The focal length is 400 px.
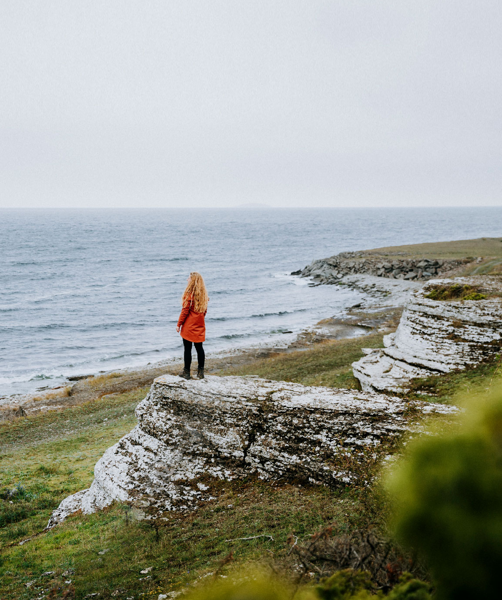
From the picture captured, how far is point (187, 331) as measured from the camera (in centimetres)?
1043

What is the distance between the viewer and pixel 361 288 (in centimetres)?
5626

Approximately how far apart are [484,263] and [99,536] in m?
54.4

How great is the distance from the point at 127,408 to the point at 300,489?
14.2 meters

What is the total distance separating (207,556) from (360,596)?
566 cm

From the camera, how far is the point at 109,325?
42624 millimetres

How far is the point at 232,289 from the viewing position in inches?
2407

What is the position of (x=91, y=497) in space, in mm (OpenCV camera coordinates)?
(-3627, 4479, 9227)

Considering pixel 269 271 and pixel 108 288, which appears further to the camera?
pixel 269 271

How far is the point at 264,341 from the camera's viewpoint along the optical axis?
119ft

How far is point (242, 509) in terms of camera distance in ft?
24.6

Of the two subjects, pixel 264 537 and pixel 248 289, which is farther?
pixel 248 289

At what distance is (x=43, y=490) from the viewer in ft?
36.7

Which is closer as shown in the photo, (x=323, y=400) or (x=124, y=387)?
(x=323, y=400)

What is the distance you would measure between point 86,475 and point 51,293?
5041 cm

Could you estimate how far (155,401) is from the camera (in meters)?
9.52

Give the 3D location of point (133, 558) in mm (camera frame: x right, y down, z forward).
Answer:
(-1858, 4091, 6433)

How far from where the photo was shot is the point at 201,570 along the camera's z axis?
551 centimetres

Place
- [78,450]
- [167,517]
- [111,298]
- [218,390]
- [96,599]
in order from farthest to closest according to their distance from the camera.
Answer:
1. [111,298]
2. [78,450]
3. [218,390]
4. [167,517]
5. [96,599]

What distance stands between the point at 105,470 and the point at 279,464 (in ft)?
13.3

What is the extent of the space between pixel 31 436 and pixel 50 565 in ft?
42.5

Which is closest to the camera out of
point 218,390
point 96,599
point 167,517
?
point 96,599

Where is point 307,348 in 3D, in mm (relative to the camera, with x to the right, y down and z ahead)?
(4334, 3748, 30951)
